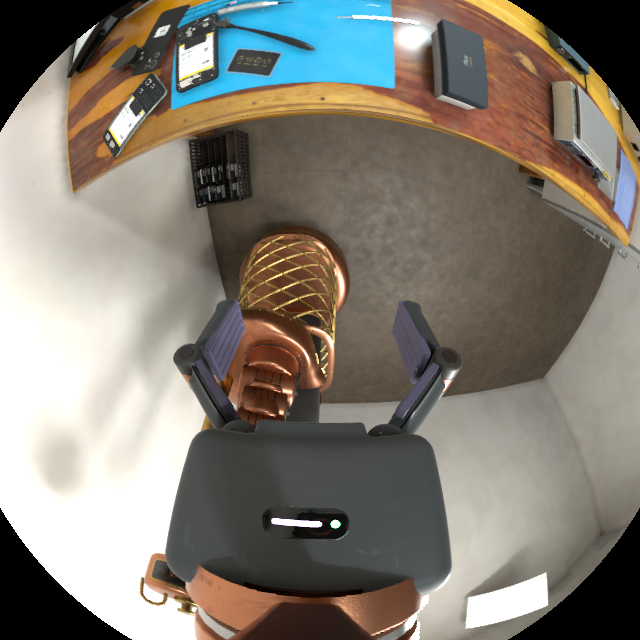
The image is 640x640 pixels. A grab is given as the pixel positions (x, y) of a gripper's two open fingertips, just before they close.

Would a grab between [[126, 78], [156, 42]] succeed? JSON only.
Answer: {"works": false, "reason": "slips"}

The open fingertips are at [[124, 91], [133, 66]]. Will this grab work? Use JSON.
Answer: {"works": false, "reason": "finger_hits_object"}

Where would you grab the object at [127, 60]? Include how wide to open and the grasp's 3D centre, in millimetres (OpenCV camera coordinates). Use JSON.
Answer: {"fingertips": [[117, 76], [146, 41]], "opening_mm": 87, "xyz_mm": [-344, -475, 78]}

